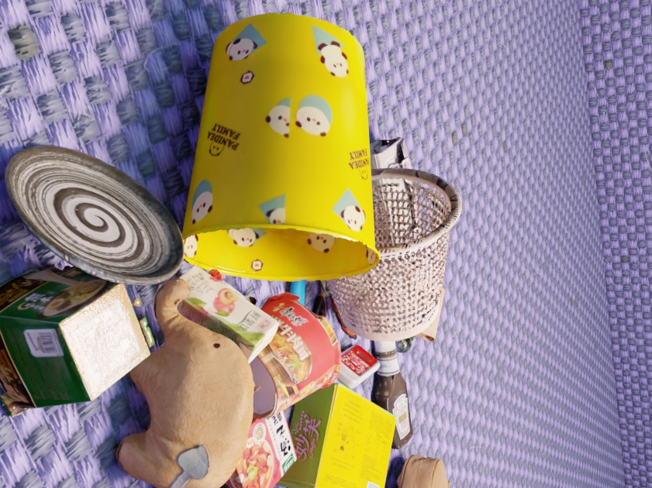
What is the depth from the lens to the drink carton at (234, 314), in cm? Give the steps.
Edges: (179, 277), (270, 341)
Physical size across the line of sight: about 12.6 cm
Size in the image = sqrt((270 - 179)^2 + (341 - 277)^2) = 111 px
Focal length: about 710 px
Depth = focal length * physical size / size in the image = 710 * 12.6 / 111 = 80.6 cm
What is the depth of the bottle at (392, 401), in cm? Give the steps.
Edges: (381, 341), (397, 449)
Physical size across the line of sight: about 18.9 cm
Size in the image = sqrt((397 - 381)^2 + (449 - 341)^2) = 109 px
Depth = focal length * physical size / size in the image = 710 * 18.9 / 109 = 123.1 cm
